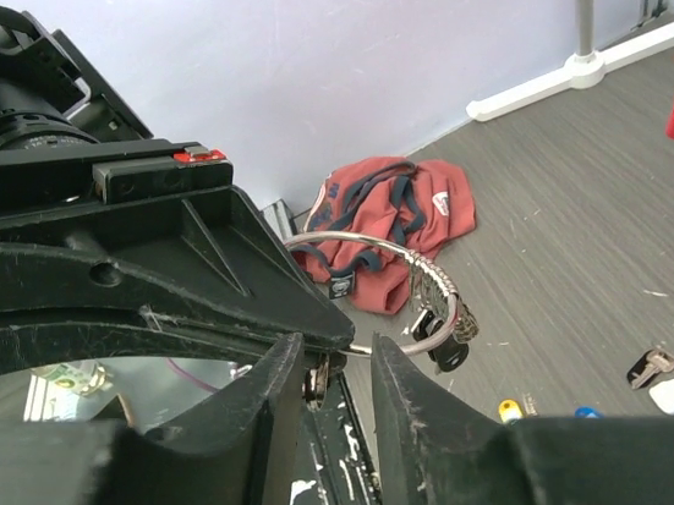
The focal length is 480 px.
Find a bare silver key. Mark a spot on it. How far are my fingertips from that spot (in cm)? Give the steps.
Where the fingertips would meet: pixel (336, 344), depth ≈ 14.9 cm
Bare silver key: pixel (661, 361), depth ≈ 48.9 cm
Ahead = object depth - fingertip depth = 48.9 - 14.9 = 34.0 cm
Right of the fingertips ≈ 32.9 cm
Down from the fingertips ≈ 5.9 cm
Distance = sqrt(ahead^2 + right^2 + down^2) = sqrt(34.0^2 + 32.9^2 + 5.9^2) = 47.7 cm
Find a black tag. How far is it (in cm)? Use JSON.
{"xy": [343, 286], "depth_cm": 69.2}
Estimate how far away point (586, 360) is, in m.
0.526
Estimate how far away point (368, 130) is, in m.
0.851
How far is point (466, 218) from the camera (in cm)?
68.8
